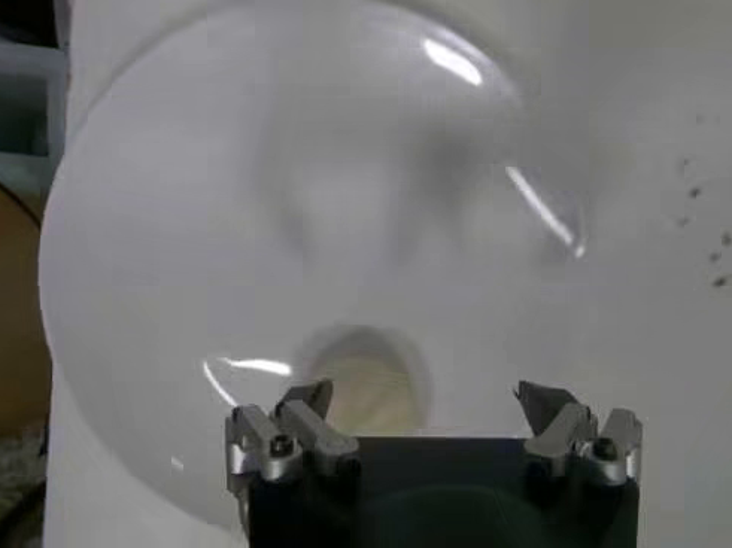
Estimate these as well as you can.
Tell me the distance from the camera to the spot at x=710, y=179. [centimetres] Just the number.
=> 31.3
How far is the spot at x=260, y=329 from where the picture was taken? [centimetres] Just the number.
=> 31.2
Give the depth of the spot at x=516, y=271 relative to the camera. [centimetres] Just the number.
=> 30.8
